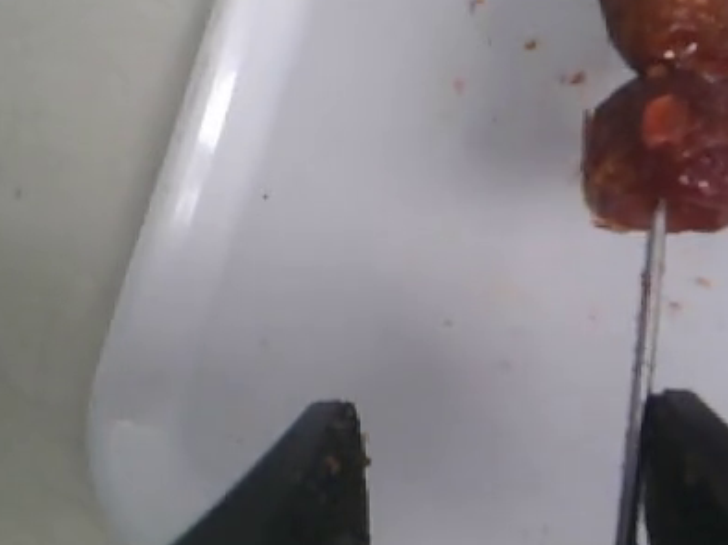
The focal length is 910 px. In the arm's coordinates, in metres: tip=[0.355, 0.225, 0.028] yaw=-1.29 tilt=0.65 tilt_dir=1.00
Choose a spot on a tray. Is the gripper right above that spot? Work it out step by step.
Tray: at (370, 235)
Going straight down, the gripper lands at: (607, 428)
Gap right in the picture ≈ -0.052 m
Gap up in the picture ≈ 0.036 m
Picture right, in the arm's axes = (cos(yaw), sin(yaw)) = (cos(-1.29), sin(-1.29)) = (0.277, -0.961)
Picture up, in the arm's axes = (-sin(yaw), cos(yaw)) = (0.961, 0.277)
Move = gap right × picture right + gap up × picture up = -0.052 × (0.277, -0.961) + 0.036 × (0.961, 0.277) = (0.020, 0.060) m
Target = tip + move = (0.355, 0.225) + (0.020, 0.060) = (0.375, 0.285) m
Distance to move = √(0.020² + 0.060²) = 0.063 m
Lined up (within 0.02 m)? 0.063 ≥ 0.02, so no
